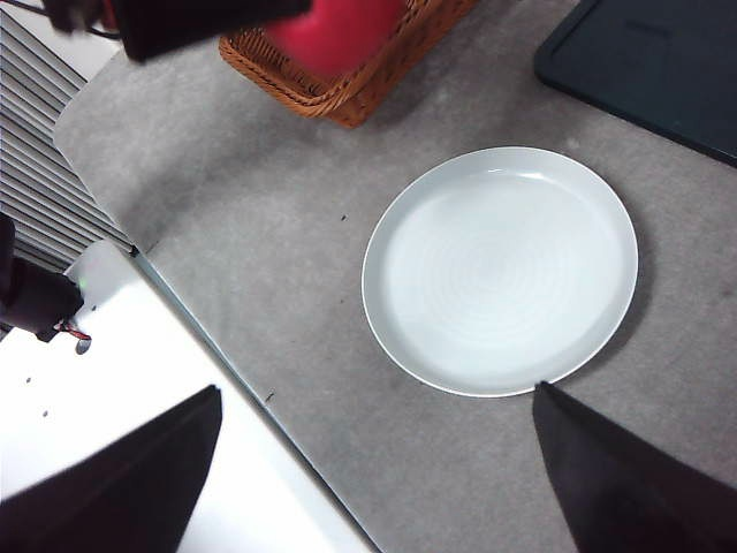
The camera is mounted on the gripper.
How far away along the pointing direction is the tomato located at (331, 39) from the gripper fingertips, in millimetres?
Approx. 193mm.

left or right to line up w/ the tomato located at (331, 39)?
Left.

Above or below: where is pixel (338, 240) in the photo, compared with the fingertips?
Above.

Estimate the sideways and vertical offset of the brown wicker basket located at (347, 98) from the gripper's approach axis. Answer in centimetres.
2.5cm to the left; 5.3cm up.

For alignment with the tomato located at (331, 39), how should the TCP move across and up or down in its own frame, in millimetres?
25mm to the left; 88mm up.

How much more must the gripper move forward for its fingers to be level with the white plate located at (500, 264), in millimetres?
Approx. 240mm.

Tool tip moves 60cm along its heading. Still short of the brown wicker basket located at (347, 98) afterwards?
Nope.

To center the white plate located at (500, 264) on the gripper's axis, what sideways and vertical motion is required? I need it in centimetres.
8.6cm to the right; 5.4cm down.

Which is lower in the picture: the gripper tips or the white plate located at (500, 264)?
The gripper tips.

